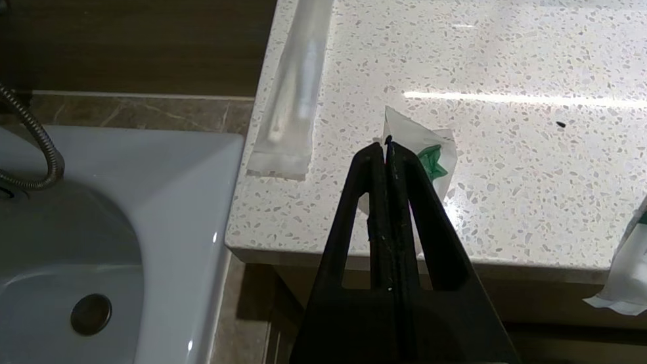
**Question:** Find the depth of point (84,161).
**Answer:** 0.598 m from the camera.

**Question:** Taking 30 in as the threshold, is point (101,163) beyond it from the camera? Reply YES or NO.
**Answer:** NO

